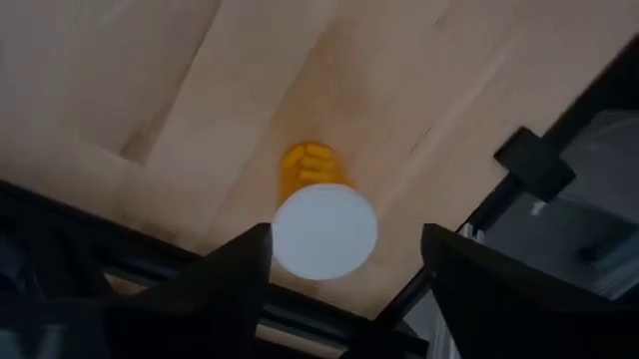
(1) What width must the gripper clear to close on the upright orange vial?
Solution: About 40 millimetres
